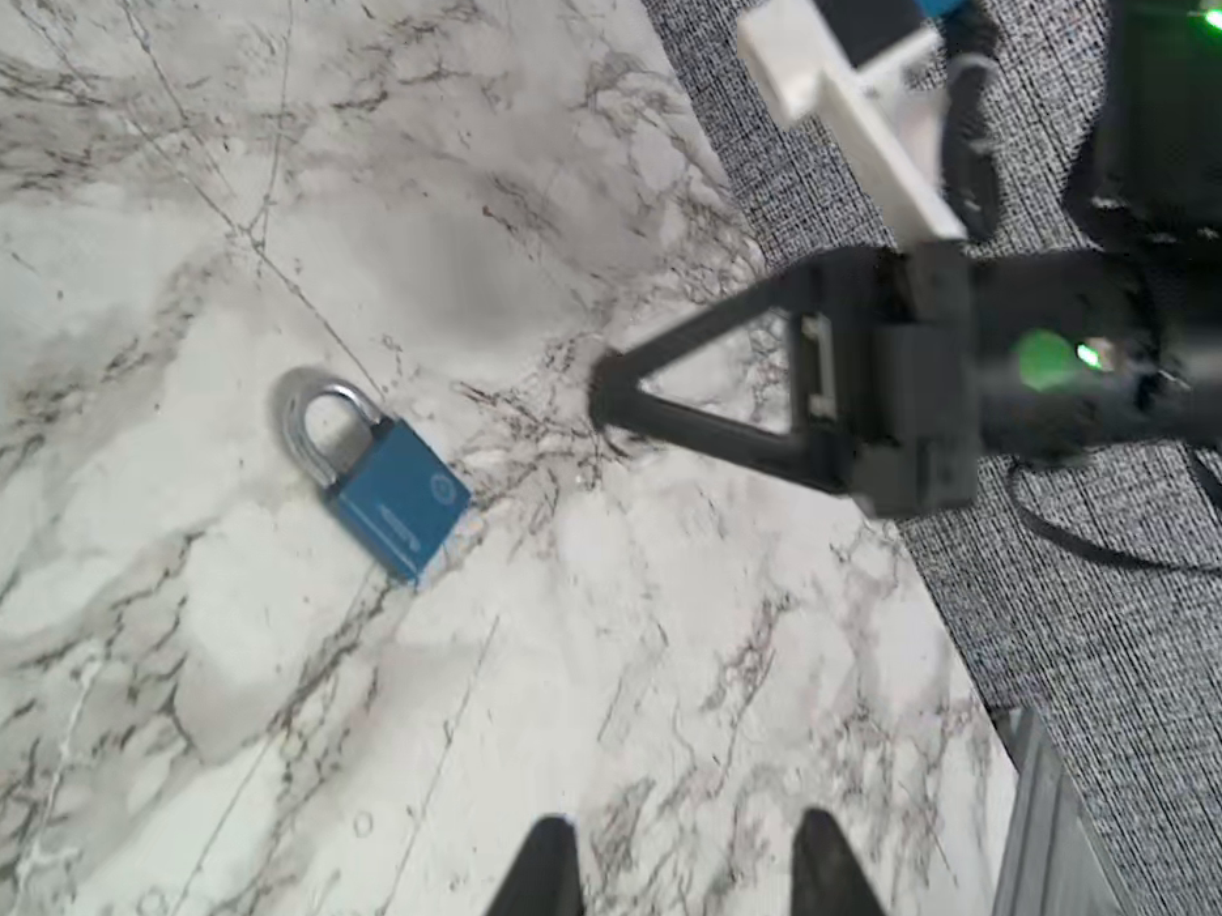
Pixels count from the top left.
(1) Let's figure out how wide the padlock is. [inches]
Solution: 1.3
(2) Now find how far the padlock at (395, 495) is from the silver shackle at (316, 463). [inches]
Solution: 1.0
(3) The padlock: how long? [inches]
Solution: 2.5
